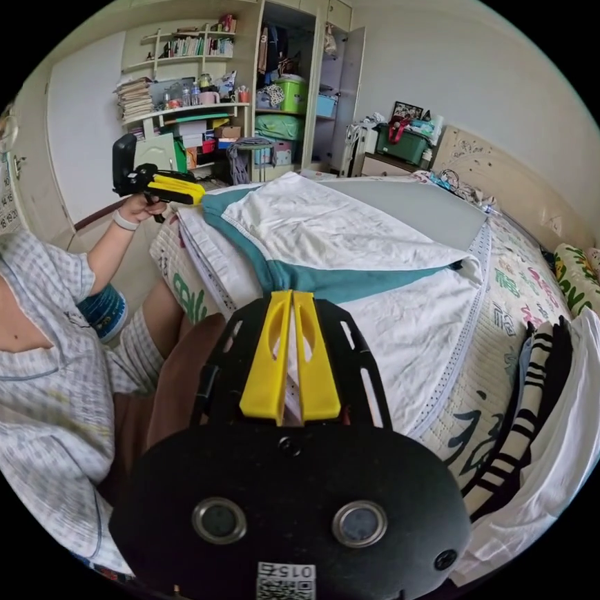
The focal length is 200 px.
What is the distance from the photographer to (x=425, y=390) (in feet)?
0.567

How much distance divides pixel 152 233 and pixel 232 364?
1.860m

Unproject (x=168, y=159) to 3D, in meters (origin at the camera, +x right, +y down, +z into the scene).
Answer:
(-1.215, -1.316, 1.298)

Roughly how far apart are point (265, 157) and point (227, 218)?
1.928 m

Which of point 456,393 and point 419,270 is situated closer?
point 456,393

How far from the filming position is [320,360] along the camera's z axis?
77 mm

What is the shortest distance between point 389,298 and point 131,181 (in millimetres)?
480

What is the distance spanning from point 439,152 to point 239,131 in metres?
2.134

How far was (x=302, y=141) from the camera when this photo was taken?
6.459ft

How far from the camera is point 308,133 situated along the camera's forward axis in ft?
6.102

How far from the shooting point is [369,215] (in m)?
0.389

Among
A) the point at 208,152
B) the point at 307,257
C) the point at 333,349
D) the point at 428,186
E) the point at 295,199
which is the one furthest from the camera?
the point at 208,152

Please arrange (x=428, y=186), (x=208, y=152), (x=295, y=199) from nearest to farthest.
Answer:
1. (x=295, y=199)
2. (x=428, y=186)
3. (x=208, y=152)

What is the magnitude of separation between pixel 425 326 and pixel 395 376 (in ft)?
0.297

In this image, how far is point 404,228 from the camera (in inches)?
15.33

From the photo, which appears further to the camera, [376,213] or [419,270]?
[376,213]

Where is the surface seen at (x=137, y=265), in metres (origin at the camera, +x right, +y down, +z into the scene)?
(-1.146, -0.247, 1.091)

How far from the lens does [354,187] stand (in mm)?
562

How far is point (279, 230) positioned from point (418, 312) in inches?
9.37

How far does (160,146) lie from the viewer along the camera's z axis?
1.165 metres

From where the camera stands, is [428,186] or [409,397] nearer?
[409,397]

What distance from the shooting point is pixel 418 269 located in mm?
288

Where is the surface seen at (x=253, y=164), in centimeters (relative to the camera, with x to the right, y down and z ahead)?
(-46.4, -140.0, 172.1)
